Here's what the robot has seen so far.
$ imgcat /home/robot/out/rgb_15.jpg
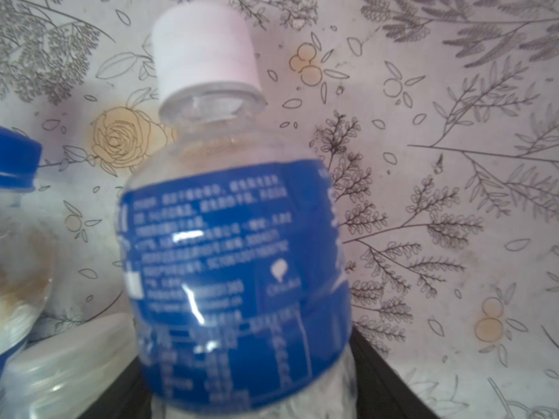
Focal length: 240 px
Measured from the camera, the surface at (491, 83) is 11.4 cm away.
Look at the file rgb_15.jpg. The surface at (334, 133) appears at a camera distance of 11.0 cm.
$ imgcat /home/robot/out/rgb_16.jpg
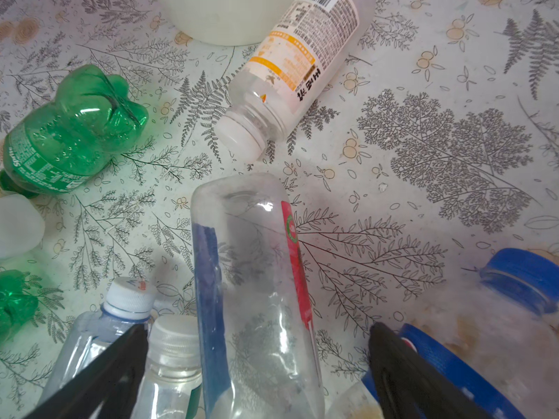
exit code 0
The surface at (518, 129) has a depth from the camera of 19.1 cm.
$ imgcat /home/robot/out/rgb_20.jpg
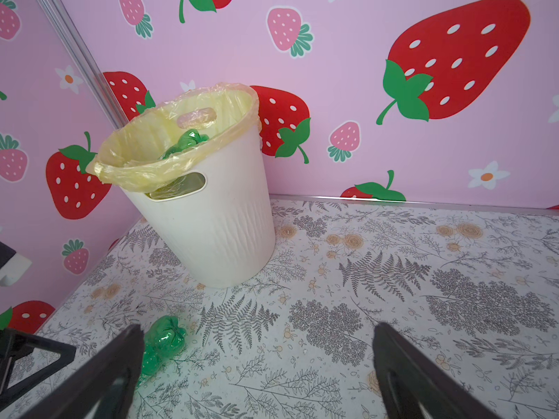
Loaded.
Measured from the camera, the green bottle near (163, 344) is 36.5 cm away.
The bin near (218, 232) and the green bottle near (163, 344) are 18.8 cm apart.
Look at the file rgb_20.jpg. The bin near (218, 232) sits 38.1 cm from the camera.
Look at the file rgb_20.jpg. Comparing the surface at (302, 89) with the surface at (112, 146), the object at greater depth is the surface at (302, 89).
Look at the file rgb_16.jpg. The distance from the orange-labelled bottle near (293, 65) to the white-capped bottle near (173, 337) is 18.2 cm.
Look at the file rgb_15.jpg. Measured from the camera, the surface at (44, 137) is 10.0 cm away.
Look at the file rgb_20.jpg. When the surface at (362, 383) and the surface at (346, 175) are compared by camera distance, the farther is the surface at (346, 175).
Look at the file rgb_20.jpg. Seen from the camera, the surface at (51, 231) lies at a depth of 54.5 cm.
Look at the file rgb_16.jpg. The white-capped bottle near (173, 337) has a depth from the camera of 14.1 cm.
